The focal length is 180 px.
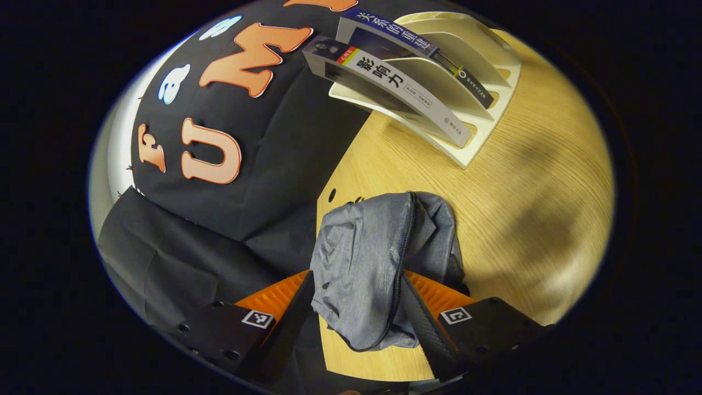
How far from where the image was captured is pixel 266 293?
0.302 ft

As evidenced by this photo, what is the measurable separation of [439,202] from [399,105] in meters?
0.156

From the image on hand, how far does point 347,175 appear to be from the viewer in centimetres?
55.7

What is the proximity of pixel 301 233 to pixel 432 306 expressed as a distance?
3.019 ft

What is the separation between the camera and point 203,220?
0.709m

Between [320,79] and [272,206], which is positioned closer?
[320,79]

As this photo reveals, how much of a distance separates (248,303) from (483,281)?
211 mm

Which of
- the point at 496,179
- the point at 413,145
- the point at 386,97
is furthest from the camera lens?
the point at 413,145

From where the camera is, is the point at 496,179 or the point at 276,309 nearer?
the point at 276,309

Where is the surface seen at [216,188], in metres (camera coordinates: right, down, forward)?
(-0.593, -0.065, 0.622)

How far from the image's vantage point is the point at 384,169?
378 mm

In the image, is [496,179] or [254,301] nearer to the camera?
[254,301]

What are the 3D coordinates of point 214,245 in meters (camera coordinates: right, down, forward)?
(-0.743, 0.279, 0.731)

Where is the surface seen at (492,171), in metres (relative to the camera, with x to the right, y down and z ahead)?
(0.174, -0.041, 0.158)

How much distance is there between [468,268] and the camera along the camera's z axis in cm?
15.0

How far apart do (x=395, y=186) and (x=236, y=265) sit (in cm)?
90.3

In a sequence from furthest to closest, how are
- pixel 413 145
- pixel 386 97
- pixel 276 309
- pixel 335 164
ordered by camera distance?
1. pixel 335 164
2. pixel 413 145
3. pixel 386 97
4. pixel 276 309

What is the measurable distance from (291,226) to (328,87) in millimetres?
752

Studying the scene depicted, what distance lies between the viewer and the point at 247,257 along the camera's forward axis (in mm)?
815

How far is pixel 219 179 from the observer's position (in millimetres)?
595

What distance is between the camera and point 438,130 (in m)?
0.202

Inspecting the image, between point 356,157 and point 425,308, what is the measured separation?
1.704 feet

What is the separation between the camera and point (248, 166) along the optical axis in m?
0.600
